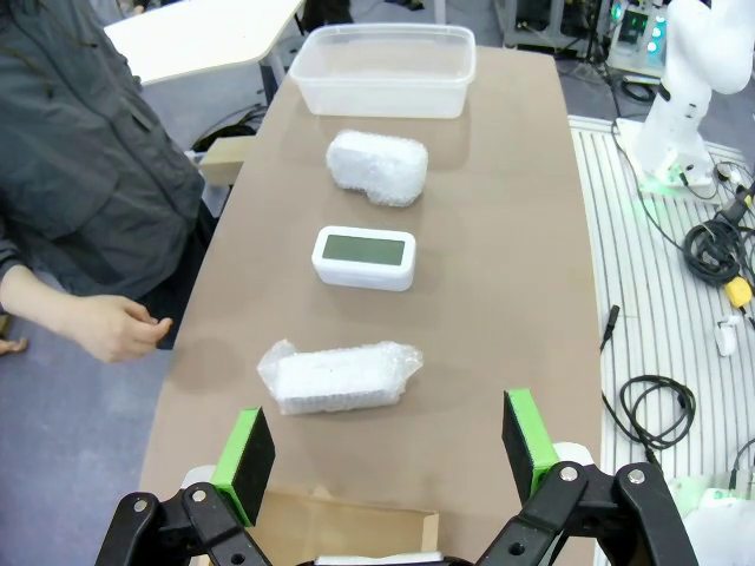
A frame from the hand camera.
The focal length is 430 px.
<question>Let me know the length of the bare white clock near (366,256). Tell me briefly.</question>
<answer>Physically, the bare white clock near (366,256) is about 0.137 m in length.</answer>
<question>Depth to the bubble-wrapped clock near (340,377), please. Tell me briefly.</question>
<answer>In this image, the depth of the bubble-wrapped clock near (340,377) is roughly 0.462 m.</answer>
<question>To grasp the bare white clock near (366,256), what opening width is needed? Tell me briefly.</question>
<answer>The true width of the bare white clock near (366,256) is 0.080 m.</answer>
